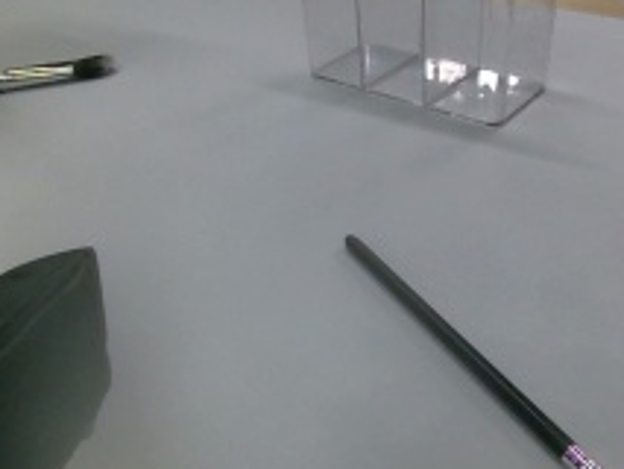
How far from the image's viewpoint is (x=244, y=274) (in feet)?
0.80

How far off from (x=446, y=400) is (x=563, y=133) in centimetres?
16.9

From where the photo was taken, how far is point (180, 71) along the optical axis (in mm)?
403

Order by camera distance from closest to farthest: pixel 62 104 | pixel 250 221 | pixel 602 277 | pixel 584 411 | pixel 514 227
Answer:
1. pixel 584 411
2. pixel 602 277
3. pixel 514 227
4. pixel 250 221
5. pixel 62 104

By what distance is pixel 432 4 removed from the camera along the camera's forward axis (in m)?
0.29

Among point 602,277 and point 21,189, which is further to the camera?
point 21,189

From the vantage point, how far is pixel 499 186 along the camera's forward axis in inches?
10.57

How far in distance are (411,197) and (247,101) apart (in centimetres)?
13.4

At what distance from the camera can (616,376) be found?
0.603 ft

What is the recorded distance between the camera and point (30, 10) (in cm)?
53.6

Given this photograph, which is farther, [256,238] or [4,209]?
[4,209]

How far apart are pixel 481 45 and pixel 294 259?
135 mm

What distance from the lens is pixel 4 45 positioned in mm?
476

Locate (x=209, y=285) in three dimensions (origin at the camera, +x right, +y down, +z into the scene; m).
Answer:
(-0.037, 0.019, 0.239)

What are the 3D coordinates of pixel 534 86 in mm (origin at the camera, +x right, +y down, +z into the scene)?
(116, -77, 321)

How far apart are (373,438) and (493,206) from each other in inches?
4.70

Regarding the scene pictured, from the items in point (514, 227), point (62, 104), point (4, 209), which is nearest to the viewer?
point (514, 227)

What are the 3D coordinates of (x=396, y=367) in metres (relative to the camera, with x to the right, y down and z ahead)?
(0.027, 0.041, 0.197)

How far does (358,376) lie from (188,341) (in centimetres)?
6.0

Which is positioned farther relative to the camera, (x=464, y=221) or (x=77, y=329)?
(x=464, y=221)

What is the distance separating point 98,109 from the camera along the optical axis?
1.214ft

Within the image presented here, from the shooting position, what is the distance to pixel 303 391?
7.68 inches

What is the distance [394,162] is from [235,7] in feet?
0.87
